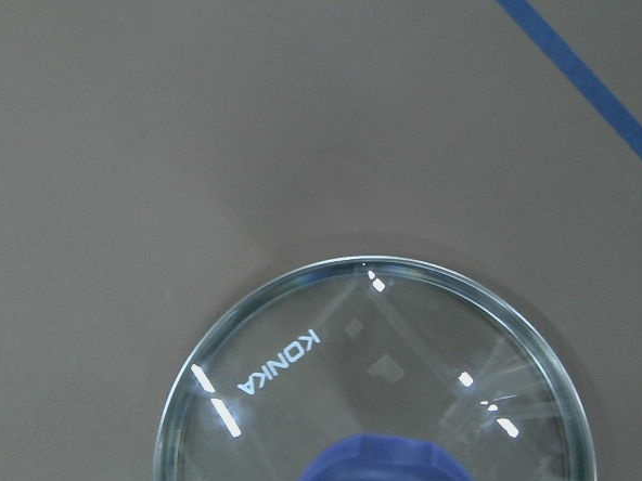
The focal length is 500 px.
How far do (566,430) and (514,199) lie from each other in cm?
9.9

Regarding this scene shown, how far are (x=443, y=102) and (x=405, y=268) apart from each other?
77mm

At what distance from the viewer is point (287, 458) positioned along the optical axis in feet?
0.666

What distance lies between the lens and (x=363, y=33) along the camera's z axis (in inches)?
8.82

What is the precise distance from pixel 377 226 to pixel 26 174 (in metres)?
0.156

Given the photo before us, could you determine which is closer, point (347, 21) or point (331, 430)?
point (331, 430)

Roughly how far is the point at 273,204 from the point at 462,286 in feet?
0.286

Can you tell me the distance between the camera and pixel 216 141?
22.1cm

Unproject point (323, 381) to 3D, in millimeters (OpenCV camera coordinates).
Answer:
(1, 57, 204)

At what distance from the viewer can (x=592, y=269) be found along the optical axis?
0.218m

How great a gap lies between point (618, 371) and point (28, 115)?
28.0 cm

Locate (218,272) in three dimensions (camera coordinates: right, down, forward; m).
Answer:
(-0.044, 0.014, 0.218)

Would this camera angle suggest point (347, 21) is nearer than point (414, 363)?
No

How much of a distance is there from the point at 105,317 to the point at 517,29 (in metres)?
0.221

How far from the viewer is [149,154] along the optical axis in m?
0.221

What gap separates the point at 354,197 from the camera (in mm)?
219

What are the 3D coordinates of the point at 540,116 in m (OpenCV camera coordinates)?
(0.097, -0.055, 0.222)

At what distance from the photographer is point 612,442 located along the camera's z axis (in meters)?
0.212

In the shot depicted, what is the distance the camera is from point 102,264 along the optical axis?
219 millimetres

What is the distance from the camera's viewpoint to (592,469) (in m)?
0.206
